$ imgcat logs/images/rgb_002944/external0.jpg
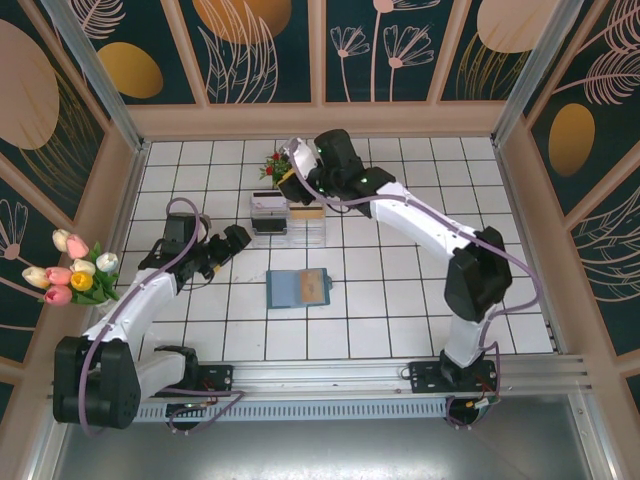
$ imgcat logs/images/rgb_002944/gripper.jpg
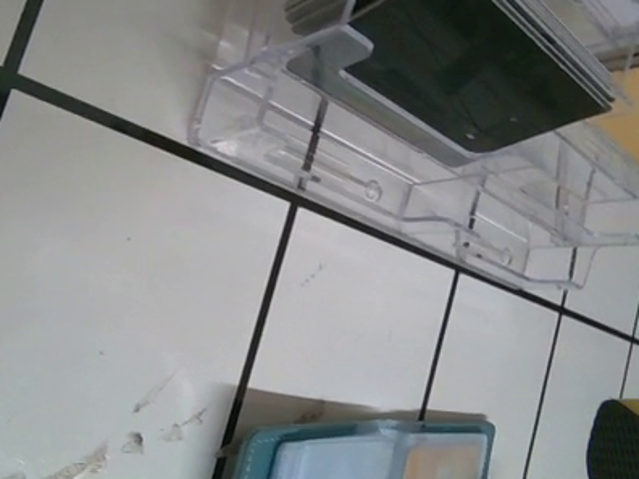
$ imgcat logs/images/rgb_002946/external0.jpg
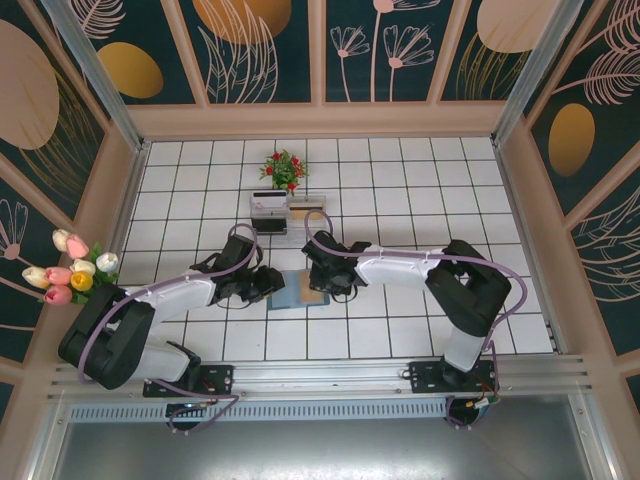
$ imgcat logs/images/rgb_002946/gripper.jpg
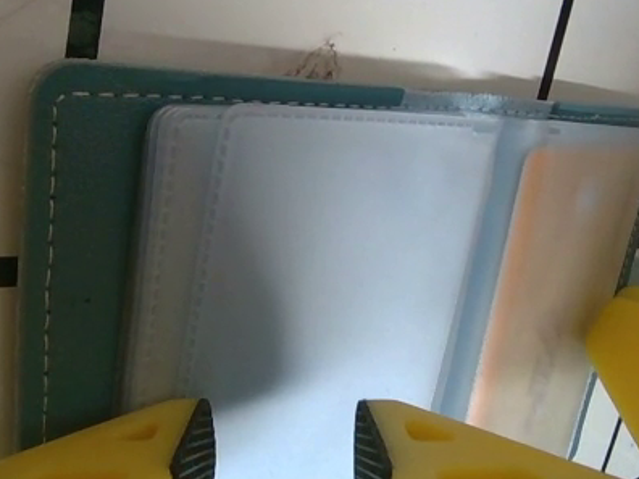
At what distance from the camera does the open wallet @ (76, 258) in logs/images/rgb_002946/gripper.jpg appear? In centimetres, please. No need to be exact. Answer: It's roughly 8 cm from the lens.
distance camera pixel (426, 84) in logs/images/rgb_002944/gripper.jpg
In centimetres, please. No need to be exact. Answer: 18 cm or so.
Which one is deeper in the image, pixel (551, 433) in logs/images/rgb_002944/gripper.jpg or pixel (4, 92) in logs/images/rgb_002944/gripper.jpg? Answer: My answer is pixel (551, 433) in logs/images/rgb_002944/gripper.jpg.
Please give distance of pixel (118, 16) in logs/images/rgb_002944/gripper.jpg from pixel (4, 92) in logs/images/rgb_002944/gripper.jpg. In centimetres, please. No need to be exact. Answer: Somewhere around 4 cm.
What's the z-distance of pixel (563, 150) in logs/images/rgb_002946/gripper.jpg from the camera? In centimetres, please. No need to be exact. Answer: Around 13 cm.
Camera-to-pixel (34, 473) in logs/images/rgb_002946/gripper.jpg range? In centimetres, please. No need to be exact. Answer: 7 cm.
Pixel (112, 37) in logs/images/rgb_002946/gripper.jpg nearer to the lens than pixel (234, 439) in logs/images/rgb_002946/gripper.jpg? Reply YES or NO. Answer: YES
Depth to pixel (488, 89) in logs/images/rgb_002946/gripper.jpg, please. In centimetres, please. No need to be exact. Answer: Somewhere near 13 cm.
